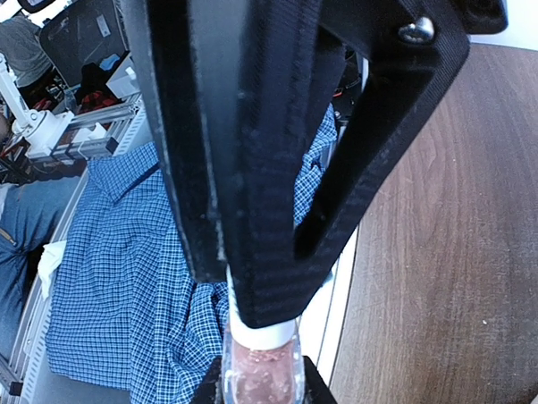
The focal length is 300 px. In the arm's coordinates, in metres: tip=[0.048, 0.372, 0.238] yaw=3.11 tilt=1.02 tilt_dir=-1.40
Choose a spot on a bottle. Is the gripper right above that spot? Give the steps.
Bottle: at (263, 362)
Going straight down, the gripper lands at: (261, 371)
Error right in the picture ≈ 0.011 m
Error up in the picture ≈ 0.000 m
Picture right, in the arm's axes = (cos(yaw), sin(yaw)) = (cos(3.11), sin(3.11)) = (-1.000, 0.032)
Picture up, in the arm's axes = (-sin(yaw), cos(yaw)) = (-0.032, -1.000)
Move = error right × picture right + error up × picture up = 0.011 × (-1.000, 0.032) + 0.000 × (-0.032, -1.000) = (-0.011, 0.000) m
New position = tip + move = (0.048, 0.372) + (-0.011, 0.000) = (0.037, 0.372) m
Length of the move = √((-0.011)² + 0.000²) = 0.011 m
Lined up (within 0.02 m)? 0.011 < 0.02, so yes
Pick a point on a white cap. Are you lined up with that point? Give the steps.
White cap: at (268, 338)
Going straight down, the gripper lands at: (261, 371)
Error right in the picture ≈ 0.014 m
Error up in the picture ≈ 0.005 m
Picture right, in the arm's axes = (cos(yaw), sin(yaw)) = (cos(3.11), sin(3.11)) = (-1.000, 0.032)
Picture up, in the arm's axes = (-sin(yaw), cos(yaw)) = (-0.032, -1.000)
Move = error right × picture right + error up × picture up = 0.014 × (-1.000, 0.032) + 0.005 × (-0.032, -1.000) = (-0.014, -0.005) m
New position = tip + move = (0.048, 0.372) + (-0.014, -0.005) = (0.034, 0.367) m
Length of the move = √((-0.014)² + (-0.005)²) = 0.015 m
Lined up (within 0.02 m)? 0.015 < 0.02, so yes
